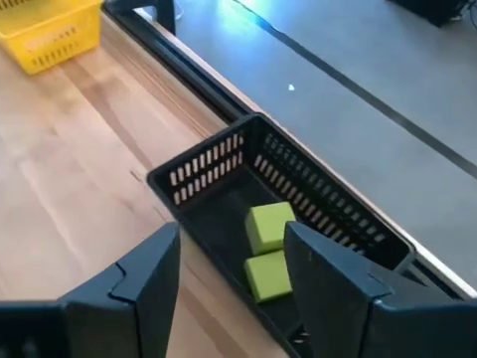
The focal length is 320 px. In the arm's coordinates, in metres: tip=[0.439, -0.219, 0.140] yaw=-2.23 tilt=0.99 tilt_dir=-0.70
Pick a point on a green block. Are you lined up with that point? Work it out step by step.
Green block: pixel (266, 269)
Going straight down, the gripper lands at: (211, 327)
Gap right in the image ≈ 0.039 m
Gap up in the image ≈ 0.035 m
Image right, in the arm's axes = (cos(yaw), sin(yaw)) = (cos(-2.23), sin(-2.23)) = (-0.612, -0.790)
Image up, in the arm's axes = (-sin(yaw), cos(yaw)) = (0.790, -0.612)
Move = gap right * image right + gap up * image up = 0.039 * (-0.612, -0.790) + 0.035 * (0.790, -0.612) = (0.004, -0.052) m
Goal = tip + move = (0.439, -0.219) + (0.004, -0.052) = (0.443, -0.271) m
Distance to move = sqrt(0.004^2 + (-0.052)^2) = 0.052 m
Lined up (within 0.02 m)? 0.052 >= 0.02, so no
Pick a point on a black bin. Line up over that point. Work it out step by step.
Black bin: pixel (246, 169)
Going straight down, the gripper lands at: (211, 327)
Gap right in the image ≈ 0.034 m
Gap up in the image ≈ 0.135 m
Image right, in the arm's axes = (cos(yaw), sin(yaw)) = (cos(-2.23), sin(-2.23)) = (-0.612, -0.790)
Image up, in the arm's axes = (-sin(yaw), cos(yaw)) = (0.790, -0.612)
Move = gap right * image right + gap up * image up = 0.034 * (-0.612, -0.790) + 0.135 * (0.790, -0.612) = (0.086, -0.109) m
Goal = tip + move = (0.439, -0.219) + (0.086, -0.109) = (0.525, -0.328) m
Distance to move = sqrt(0.086^2 + (-0.109)^2) = 0.139 m
Lined up already (within 0.02 m)? 0.139 >= 0.02, so no
